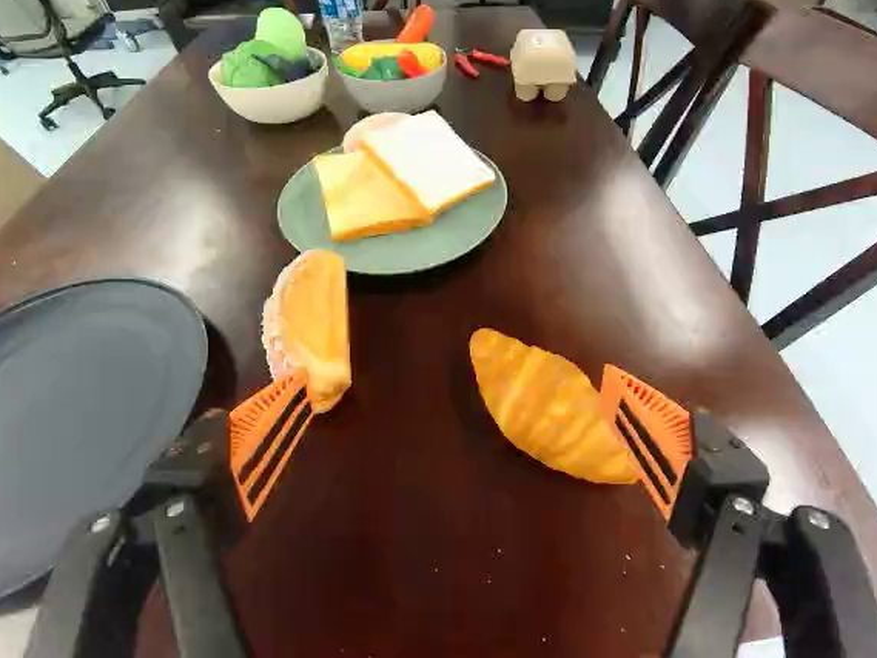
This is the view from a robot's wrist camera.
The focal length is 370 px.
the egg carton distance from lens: 537 mm
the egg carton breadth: 95 mm
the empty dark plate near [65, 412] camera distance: 272 mm
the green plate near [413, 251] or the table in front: the table
